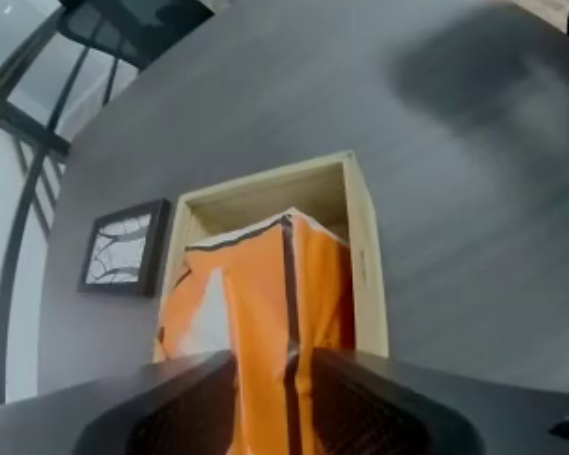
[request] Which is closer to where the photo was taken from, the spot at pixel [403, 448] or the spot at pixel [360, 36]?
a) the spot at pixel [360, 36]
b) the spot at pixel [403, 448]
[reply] b)
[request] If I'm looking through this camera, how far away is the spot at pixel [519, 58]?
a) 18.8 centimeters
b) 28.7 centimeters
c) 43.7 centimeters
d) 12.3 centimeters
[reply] a)
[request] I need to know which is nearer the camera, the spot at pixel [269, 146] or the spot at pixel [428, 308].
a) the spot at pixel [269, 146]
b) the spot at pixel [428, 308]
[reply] b)
